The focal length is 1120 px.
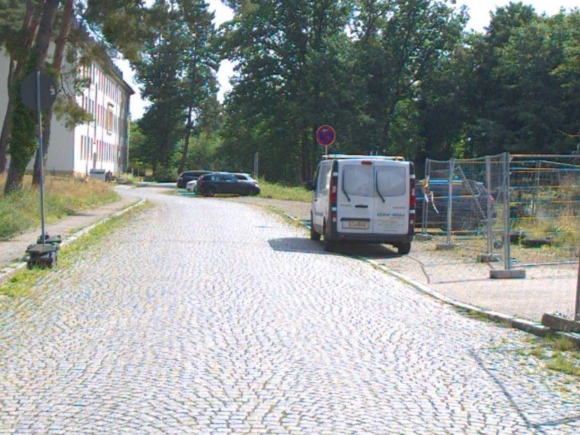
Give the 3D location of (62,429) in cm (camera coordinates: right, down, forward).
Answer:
(-136, 121, 666)

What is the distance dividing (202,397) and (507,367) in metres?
3.35

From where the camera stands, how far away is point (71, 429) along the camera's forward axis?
6735 mm

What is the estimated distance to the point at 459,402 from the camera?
7.97 metres

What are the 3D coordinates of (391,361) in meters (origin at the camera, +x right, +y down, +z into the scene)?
(0.85, 1.16, 9.61)

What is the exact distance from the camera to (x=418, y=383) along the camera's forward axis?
338 inches

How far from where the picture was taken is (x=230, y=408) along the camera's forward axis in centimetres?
742

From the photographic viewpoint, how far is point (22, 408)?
7.21 m

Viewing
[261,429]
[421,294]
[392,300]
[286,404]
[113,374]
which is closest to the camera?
[261,429]

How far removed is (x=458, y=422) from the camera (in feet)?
24.0

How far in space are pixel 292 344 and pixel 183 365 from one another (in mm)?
1632

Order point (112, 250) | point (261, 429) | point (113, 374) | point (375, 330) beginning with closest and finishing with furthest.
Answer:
point (261, 429)
point (113, 374)
point (375, 330)
point (112, 250)

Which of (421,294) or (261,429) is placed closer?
(261,429)

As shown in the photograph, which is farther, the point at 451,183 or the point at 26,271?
the point at 451,183

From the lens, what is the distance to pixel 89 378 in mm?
8309

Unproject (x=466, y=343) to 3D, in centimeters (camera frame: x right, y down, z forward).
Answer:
(172, 117, 1108)

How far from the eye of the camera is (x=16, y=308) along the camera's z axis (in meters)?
12.4

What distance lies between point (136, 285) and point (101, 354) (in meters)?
5.45

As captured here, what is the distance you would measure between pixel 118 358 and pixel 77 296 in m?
4.53

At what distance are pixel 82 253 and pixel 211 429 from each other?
45.2ft

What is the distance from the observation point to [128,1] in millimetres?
34322

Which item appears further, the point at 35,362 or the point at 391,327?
the point at 391,327

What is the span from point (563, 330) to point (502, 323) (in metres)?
1.32
